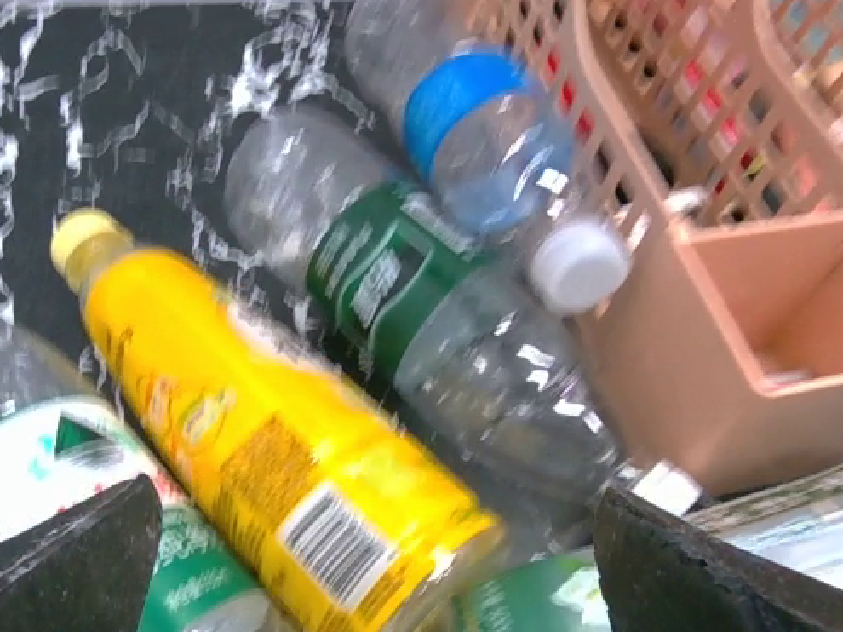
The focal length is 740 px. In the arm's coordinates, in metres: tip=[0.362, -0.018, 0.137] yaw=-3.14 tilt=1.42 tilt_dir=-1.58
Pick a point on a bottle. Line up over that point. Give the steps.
Bottle: pixel (356, 527)
Going straight down, the gripper lands at: (361, 594)
Offset right in the image ≈ -0.002 m
Offset up in the image ≈ 0.019 m
Image right, in the arm's axes = (cos(yaw), sin(yaw)) = (cos(-3.14), sin(-3.14)) = (-1.000, -0.002)
Image up, in the arm's axes = (-sin(yaw), cos(yaw)) = (0.002, -1.000)
Move = offset right × image right + offset up × image up = -0.002 × (-1.000, -0.002) + 0.019 × (0.002, -1.000) = (0.002, -0.019) m
Target = tip + move = (0.362, -0.018) + (0.002, -0.019) = (0.364, -0.037) m
Distance to move = √(0.002² + (-0.019)²) = 0.019 m
Lined up to begin with (within 0.02 m)? 0.019 < 0.02, so yes
